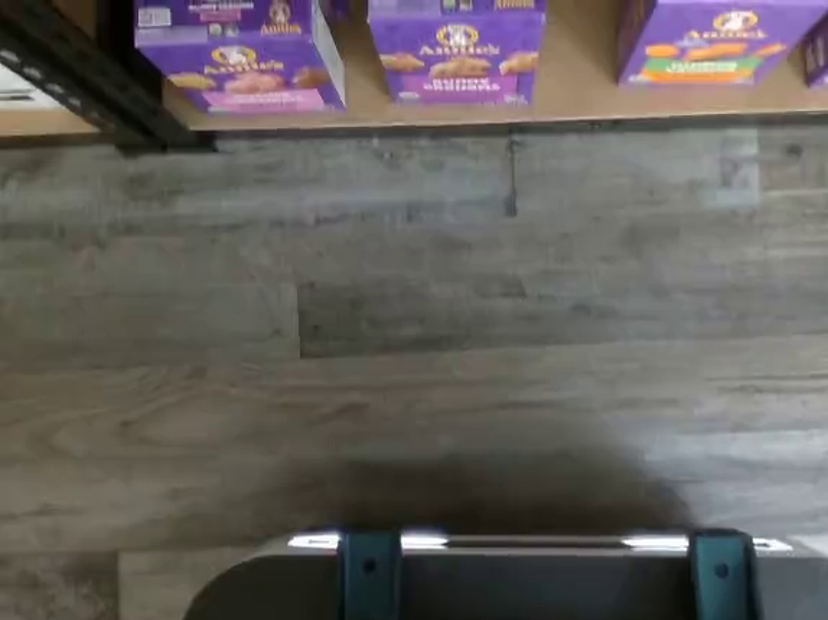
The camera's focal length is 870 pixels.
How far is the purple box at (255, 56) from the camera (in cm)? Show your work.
Physical size ≈ 17.0 cm
Endpoints: (147, 56), (339, 56)
Size in the image = 339 − 147 = 192 px
Depth = focal length × physical size / size in the image = 870 × 17.0 / 192 = 77.0 cm
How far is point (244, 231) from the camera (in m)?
0.94
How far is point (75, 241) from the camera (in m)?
0.95
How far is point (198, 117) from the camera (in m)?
0.88
